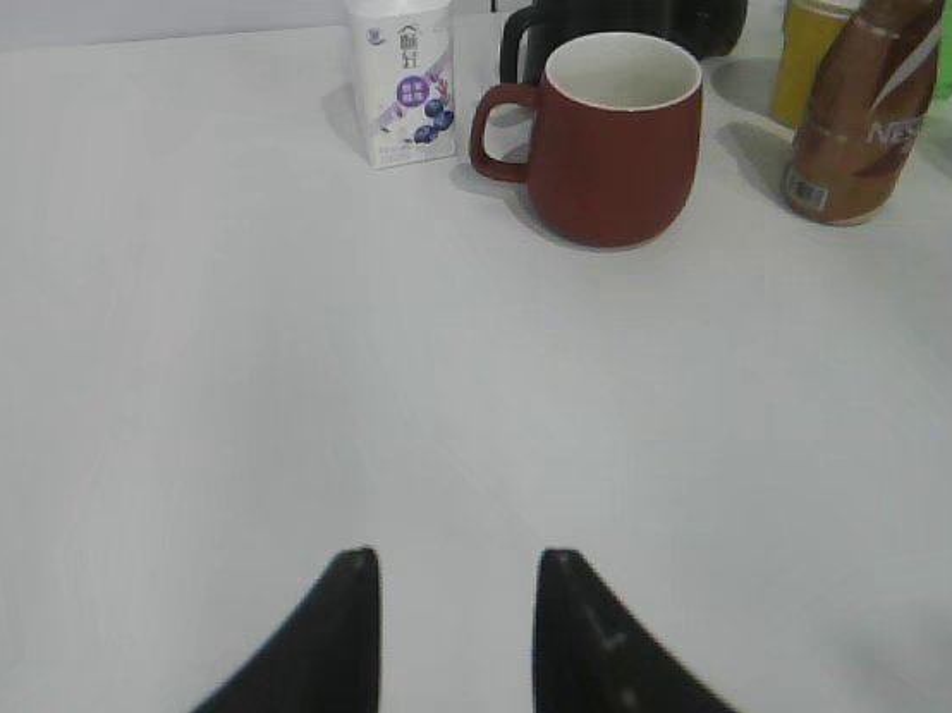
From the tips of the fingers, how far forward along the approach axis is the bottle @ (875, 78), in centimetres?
~33.5cm
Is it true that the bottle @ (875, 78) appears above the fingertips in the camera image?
yes
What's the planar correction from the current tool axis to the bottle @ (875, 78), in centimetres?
20.5cm right; 6.6cm up
